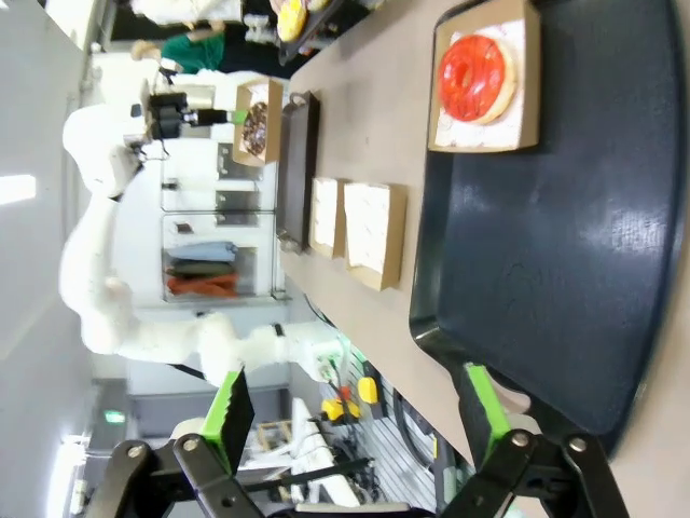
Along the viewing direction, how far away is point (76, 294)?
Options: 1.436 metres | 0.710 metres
0.710 metres
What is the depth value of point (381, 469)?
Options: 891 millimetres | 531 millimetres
891 millimetres
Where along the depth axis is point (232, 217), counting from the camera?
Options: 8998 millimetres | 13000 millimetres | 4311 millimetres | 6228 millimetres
4311 millimetres
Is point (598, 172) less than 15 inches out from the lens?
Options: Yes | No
Yes
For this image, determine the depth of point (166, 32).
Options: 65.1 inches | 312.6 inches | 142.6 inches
142.6 inches
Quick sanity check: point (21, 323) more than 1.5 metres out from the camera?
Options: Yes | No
Yes
